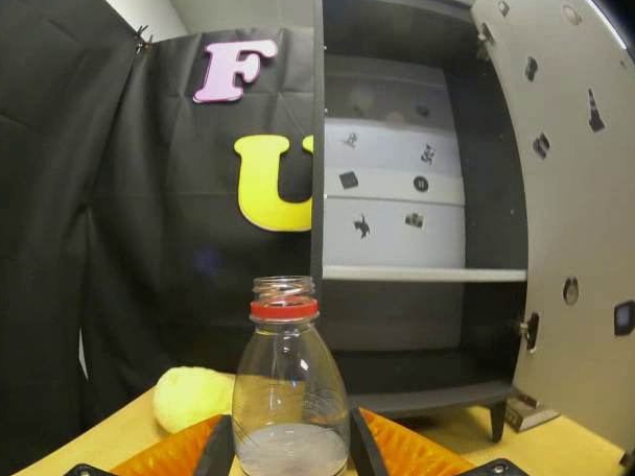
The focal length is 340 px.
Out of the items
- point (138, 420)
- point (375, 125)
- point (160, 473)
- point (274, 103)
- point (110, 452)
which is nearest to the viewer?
point (160, 473)

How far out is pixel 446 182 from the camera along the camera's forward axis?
28.82 inches

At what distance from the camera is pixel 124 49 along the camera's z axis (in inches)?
42.21

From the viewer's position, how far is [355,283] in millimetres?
701

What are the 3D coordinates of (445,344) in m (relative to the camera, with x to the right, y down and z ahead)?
(0.303, 0.277, 0.698)

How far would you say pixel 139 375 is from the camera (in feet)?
2.86

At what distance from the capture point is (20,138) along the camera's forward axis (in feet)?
2.11

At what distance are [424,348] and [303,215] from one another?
489 millimetres

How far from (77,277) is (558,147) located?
1275 mm

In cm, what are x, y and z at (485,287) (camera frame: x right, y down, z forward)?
(33.4, 10.6, 59.3)

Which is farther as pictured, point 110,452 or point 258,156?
point 258,156

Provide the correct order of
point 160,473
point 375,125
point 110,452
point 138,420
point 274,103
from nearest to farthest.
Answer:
point 160,473
point 110,452
point 138,420
point 375,125
point 274,103

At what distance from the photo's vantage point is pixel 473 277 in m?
0.44

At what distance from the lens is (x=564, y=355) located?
31.1 centimetres

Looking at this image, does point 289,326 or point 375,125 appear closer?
point 289,326

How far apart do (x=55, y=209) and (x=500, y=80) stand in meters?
1.23

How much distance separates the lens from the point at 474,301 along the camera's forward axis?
2.089 feet

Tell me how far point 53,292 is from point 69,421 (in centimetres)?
50.0

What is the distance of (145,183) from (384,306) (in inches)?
32.07

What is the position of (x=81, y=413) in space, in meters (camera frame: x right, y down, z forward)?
(-0.800, 0.683, 0.769)

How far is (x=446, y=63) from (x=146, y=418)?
1178 millimetres

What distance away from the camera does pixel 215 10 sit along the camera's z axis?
221.2 centimetres

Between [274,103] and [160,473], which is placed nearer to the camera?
[160,473]
